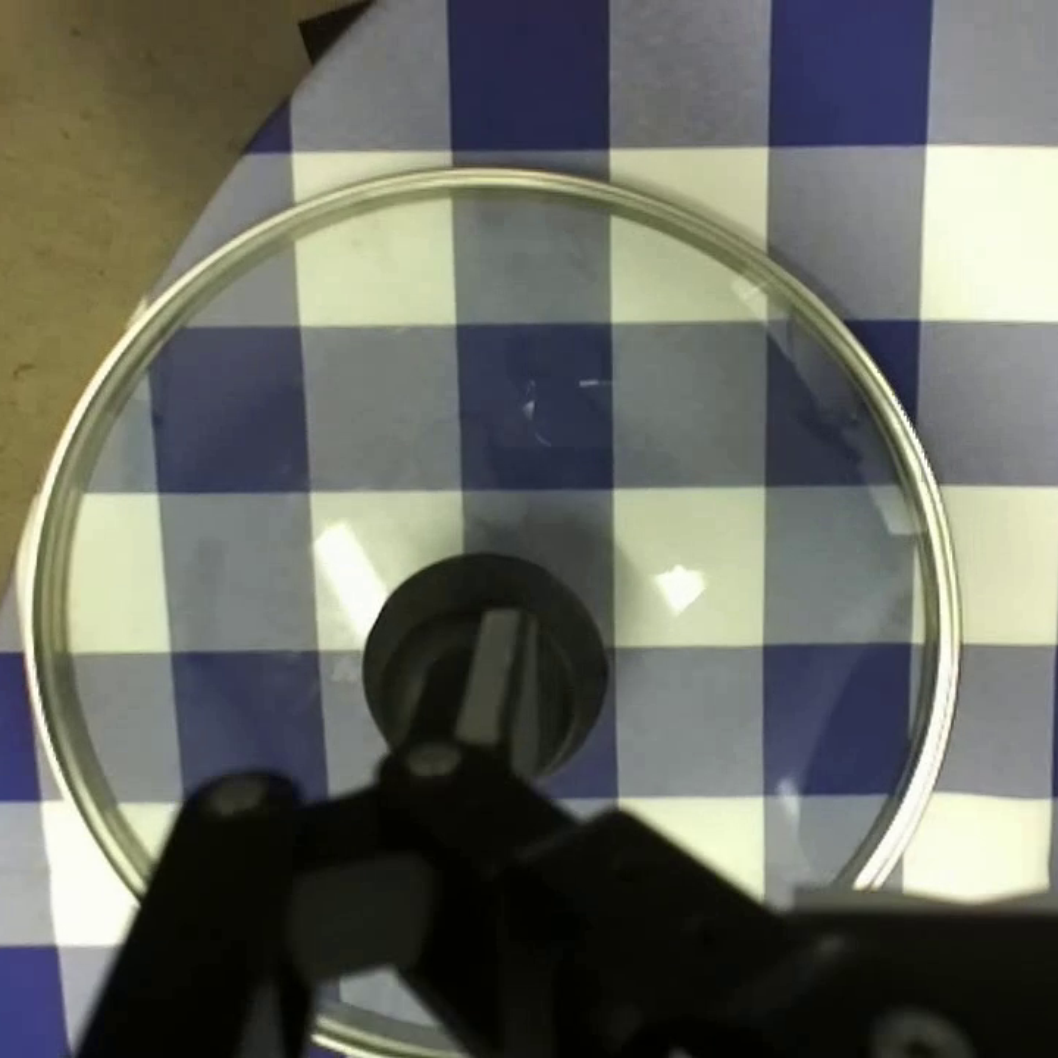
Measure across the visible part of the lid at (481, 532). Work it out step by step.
Real span ≈ 24.0 cm
Opposite edges: (38, 526), (946, 539)
Span in the image = sqrt((946 - 38)^2 + (539 - 526)^2) = 908 px
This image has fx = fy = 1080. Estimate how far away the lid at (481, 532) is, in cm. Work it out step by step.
Distance from the camera = focal length * real span / span in the image = 1080 * 24.0 / 908 = 28.5 cm
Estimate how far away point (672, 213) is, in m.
0.273
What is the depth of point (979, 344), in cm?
28.3
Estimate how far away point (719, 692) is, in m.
0.299
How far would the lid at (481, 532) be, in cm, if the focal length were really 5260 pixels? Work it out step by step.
Distance from the camera = focal length * real span / span in the image = 5260 * 24.0 / 908 = 139.0 cm
